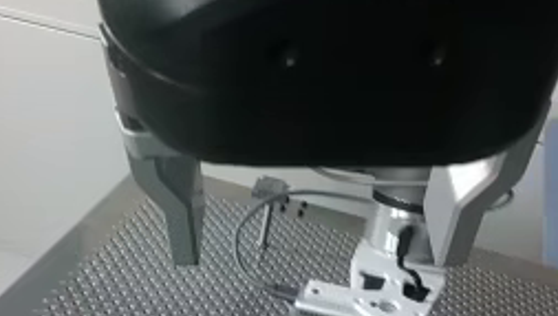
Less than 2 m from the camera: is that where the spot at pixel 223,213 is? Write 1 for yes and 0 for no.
1
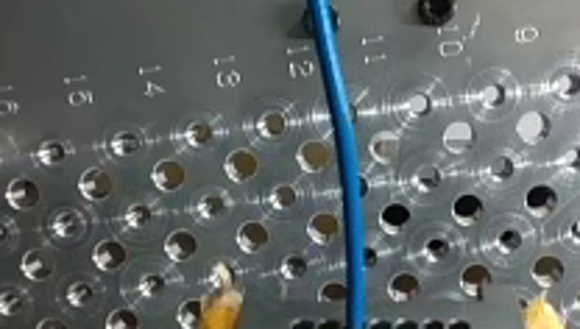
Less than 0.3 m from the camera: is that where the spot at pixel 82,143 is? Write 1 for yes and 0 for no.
1
